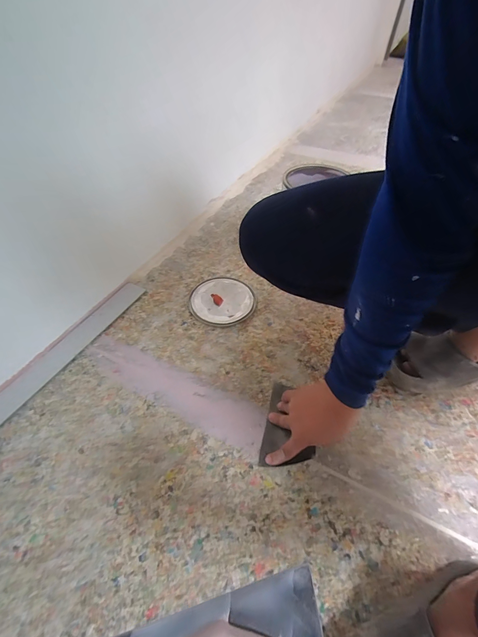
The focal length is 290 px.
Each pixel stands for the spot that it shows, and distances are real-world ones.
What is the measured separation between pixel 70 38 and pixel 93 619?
758mm

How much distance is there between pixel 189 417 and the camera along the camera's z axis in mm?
500

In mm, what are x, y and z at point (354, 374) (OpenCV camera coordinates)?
(128, 62, 323)

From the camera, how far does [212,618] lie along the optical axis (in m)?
0.160

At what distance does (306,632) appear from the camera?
151mm

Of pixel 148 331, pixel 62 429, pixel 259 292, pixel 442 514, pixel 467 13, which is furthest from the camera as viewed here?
pixel 259 292

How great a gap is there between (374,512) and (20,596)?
1.515ft

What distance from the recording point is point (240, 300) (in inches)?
26.50

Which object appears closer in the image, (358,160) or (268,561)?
(268,561)

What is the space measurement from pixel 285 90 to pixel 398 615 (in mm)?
1794

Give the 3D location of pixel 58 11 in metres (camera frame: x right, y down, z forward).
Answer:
(-0.220, -0.374, 0.355)

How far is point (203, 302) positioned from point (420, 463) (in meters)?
0.499

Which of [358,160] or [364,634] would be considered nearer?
[364,634]

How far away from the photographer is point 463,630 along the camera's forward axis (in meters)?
0.281

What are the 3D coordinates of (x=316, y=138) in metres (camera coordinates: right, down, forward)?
(0.365, -0.842, 1.367)

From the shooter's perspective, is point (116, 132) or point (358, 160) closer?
point (116, 132)

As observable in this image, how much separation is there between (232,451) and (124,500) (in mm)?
168

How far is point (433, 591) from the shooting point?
33.9cm

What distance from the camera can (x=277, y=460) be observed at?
442 millimetres

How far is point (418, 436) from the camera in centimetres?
48.9

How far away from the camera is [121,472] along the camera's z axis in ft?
1.450

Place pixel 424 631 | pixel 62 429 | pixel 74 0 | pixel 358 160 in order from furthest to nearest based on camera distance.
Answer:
pixel 358 160, pixel 62 429, pixel 74 0, pixel 424 631

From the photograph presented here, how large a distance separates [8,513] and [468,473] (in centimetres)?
67.7
